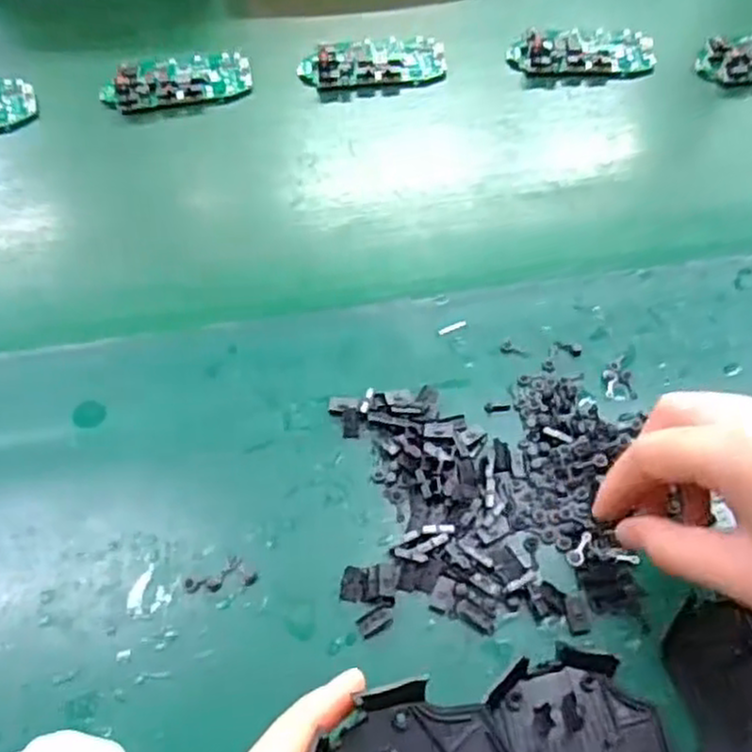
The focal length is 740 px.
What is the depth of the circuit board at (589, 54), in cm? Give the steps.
Edges: (505, 54), (654, 52)
Real span ≈ 10.2 cm
Span in pixels = √((654 − 505)² + (54 − 52)²) = 149 px
Distance = focal length × real span ÷ span in pixels = 740 × 10.2 ÷ 149 = 50.7 cm
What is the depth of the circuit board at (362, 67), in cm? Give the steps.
Edges: (296, 68), (445, 59)
Real span ≈ 10.2 cm
Span in pixels = √((445 − 296)² + (68 − 59)²) = 149 px
Distance = focal length × real span ÷ span in pixels = 740 × 10.2 ÷ 149 = 50.7 cm
